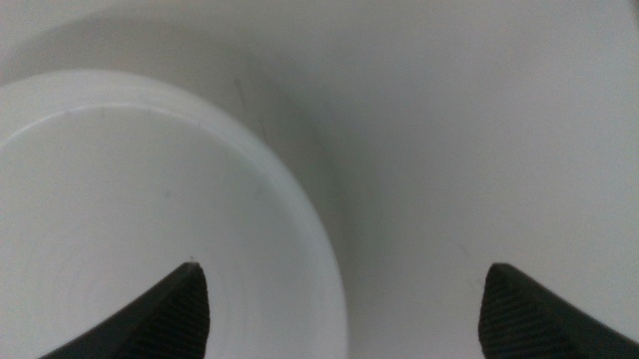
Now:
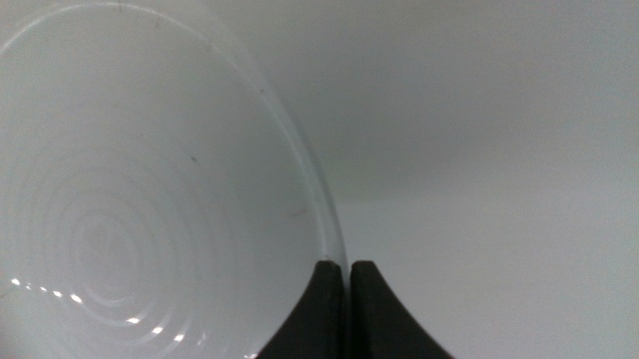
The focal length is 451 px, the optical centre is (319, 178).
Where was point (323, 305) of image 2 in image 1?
on the gripper
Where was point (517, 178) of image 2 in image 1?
[13, 78]
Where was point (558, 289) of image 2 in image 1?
[84, 196]
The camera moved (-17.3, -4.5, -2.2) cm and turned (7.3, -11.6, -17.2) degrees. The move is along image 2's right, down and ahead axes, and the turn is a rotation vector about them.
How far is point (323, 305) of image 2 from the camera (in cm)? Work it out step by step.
Same point in image 1: it moves with the camera, so can't triangulate
Depth by eye ≈ 9.2 cm
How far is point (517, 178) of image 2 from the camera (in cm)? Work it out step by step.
Same point in image 1: (13, 78)
Lens distortion: small
Corrected for the turn = (13, 78) rotated by (-7.3, 11.6, 17.2) degrees = (165, 81)
Parallax in x = 165 - 517 = -352 px
Pixels from centre = 165 - 319 = -154 px
Depth = (focal length · move right - pixels from centre · move ahead) / parallax = (451 · (-17.3) - (-154) · (-2.2)) / (-352) = (-7802.3 - 338.8) / (-352) = -8141.1 / (-352) = 23.1 cm
